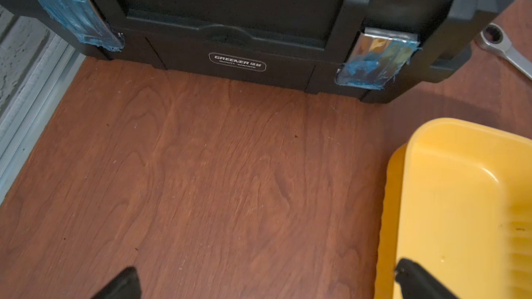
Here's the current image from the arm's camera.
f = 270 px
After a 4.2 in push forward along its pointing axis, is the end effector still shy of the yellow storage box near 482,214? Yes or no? Yes
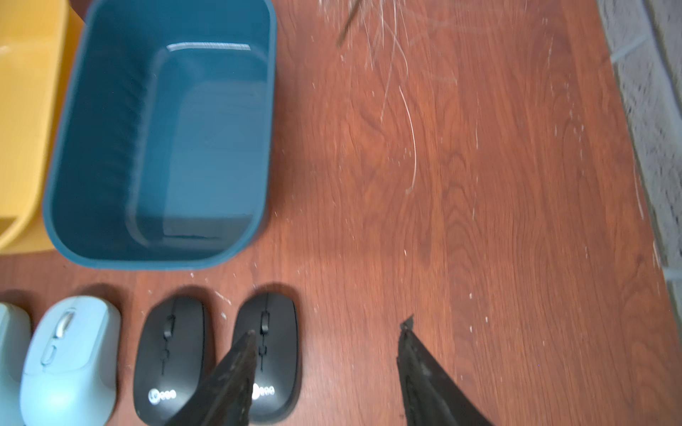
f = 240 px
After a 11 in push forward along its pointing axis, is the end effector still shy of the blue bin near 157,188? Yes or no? No
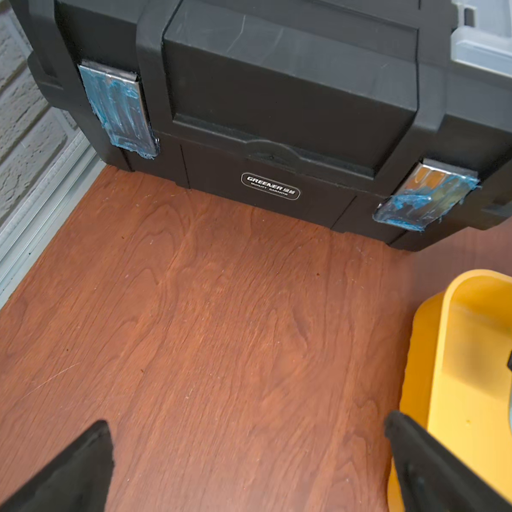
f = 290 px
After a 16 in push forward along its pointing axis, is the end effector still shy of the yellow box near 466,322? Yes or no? No
